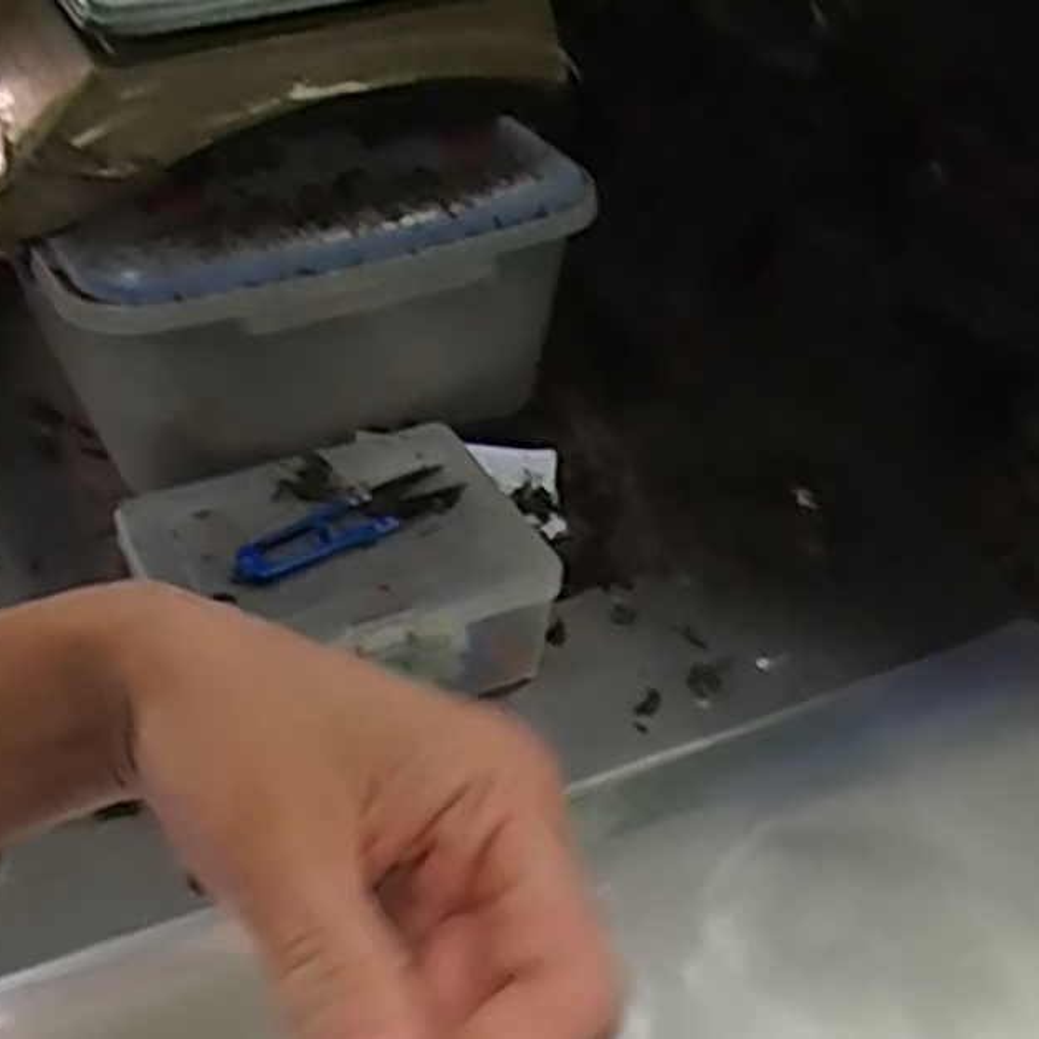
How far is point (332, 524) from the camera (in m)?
0.56
